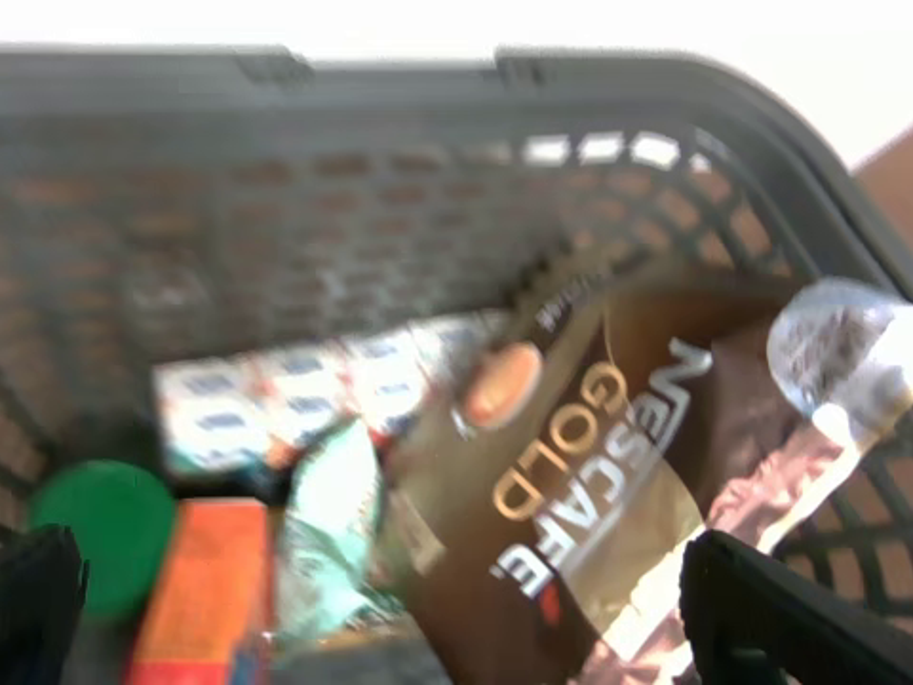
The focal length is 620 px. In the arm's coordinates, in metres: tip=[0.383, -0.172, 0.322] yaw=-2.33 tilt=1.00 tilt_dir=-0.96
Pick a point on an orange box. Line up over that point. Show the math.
Orange box: pixel (200, 645)
Going straight down, the gripper lands at: (240, 638)
Gap right in the picture ≈ -0.015 m
Gap up in the picture ≈ -0.003 m
Picture right, in the arm's axes = (cos(yaw), sin(yaw)) = (cos(-2.33), sin(-2.33)) = (-0.688, -0.725)
Picture up, in the arm's axes = (-sin(yaw), cos(yaw)) = (0.725, -0.688)
Move = gap right * picture right + gap up * picture up = -0.015 * (-0.688, -0.725) + (-0.003) * (0.725, -0.688) = (0.008, 0.013) m
Target = tip + move = (0.383, -0.172) + (0.008, 0.013) = (0.391, -0.159) m
Length of the move = sqrt(0.008^2 + 0.013^2) = 0.015 m
Already lined up (within 0.02 m)? 0.015 < 0.02, so yes
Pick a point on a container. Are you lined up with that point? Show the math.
Container: pixel (61, 219)
Going straight down, the gripper lands at: (240, 638)
Gap right in the picture ≈ -0.092 m
Gap up in the picture ≈ 0.139 m
Picture right, in the arm's axes = (cos(yaw), sin(yaw)) = (cos(-2.33), sin(-2.33)) = (-0.688, -0.725)
Picture up, in the arm's axes = (-sin(yaw), cos(yaw)) = (0.725, -0.688)
Move = gap right * picture right + gap up * picture up = -0.092 * (-0.688, -0.725) + 0.139 * (0.725, -0.688) = (0.164, -0.029) m
Target = tip + move = (0.383, -0.172) + (0.164, -0.029) = (0.547, -0.201) m
Length of the move = sqrt(0.164^2 + (-0.029)^2) = 0.167 m
Lined up (within 0.02 m)? 0.167 >= 0.02, so no
